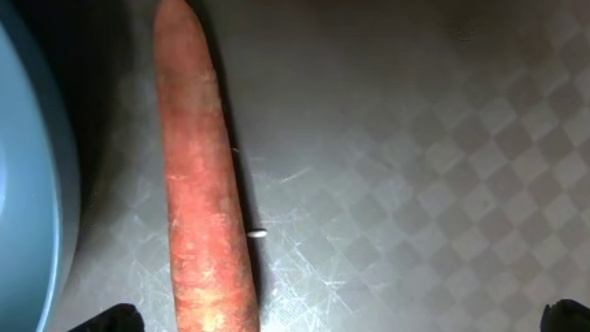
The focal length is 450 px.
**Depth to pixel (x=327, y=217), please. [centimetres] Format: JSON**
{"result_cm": 17.3}

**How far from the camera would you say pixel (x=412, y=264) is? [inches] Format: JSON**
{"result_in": 7.0}

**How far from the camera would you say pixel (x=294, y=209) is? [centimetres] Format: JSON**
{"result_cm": 17.2}

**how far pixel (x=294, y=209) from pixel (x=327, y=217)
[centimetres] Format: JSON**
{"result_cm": 1.3}

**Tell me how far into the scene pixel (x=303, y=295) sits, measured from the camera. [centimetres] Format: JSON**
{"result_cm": 18.1}

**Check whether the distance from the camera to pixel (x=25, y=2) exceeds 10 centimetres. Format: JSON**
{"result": true}

